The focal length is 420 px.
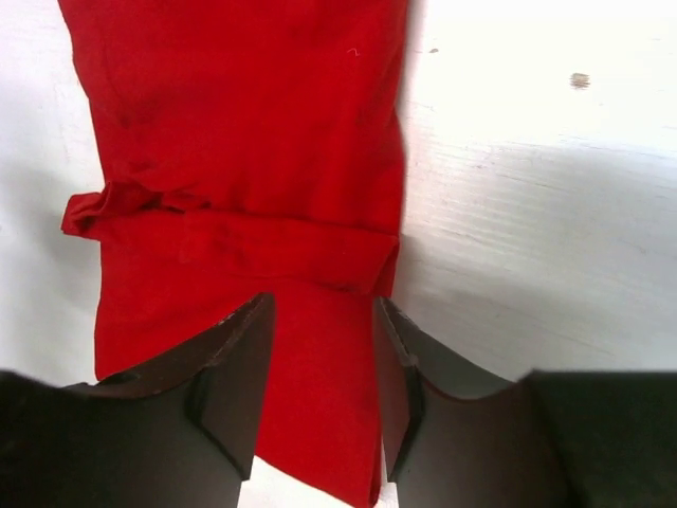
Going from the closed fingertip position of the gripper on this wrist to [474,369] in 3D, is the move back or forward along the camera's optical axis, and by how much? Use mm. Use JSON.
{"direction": "back", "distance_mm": 67}

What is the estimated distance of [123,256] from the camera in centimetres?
30.6

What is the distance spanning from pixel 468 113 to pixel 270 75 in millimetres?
101

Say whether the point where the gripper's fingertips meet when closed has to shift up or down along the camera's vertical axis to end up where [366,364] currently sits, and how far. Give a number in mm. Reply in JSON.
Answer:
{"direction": "down", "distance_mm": 39}

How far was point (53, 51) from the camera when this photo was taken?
11.85 inches

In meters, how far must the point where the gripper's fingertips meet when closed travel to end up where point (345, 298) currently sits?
0.068

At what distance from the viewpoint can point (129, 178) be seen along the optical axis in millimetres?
271

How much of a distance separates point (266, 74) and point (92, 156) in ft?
0.592

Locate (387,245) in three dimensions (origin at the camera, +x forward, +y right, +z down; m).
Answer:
(0.191, 0.022, -0.007)

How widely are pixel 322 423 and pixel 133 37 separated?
0.846 feet

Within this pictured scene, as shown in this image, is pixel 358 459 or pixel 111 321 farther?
pixel 111 321

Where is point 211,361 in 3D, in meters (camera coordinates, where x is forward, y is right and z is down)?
(0.087, -0.027, 0.021)

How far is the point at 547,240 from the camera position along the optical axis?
6.55 inches

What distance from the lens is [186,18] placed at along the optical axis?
8.78 inches

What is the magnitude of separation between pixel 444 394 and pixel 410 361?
2.7cm

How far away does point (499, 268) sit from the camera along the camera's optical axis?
0.179 metres

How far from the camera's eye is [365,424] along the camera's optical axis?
0.234m

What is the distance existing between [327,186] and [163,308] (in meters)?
0.167

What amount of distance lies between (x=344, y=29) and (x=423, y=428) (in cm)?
17.0

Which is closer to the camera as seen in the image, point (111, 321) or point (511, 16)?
point (511, 16)

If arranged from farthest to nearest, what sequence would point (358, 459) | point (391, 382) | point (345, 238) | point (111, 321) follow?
point (111, 321) → point (358, 459) → point (345, 238) → point (391, 382)

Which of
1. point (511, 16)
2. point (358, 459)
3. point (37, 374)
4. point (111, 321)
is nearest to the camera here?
point (511, 16)

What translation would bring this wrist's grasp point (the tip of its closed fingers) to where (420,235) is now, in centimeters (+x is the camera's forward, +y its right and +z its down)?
(4.4, 4.4, -2.8)

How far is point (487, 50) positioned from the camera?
0.160m

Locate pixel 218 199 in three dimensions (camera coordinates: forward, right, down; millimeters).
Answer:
(235, -68, -35)

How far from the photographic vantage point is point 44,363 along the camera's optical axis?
45.4cm

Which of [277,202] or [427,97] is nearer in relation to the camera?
[427,97]
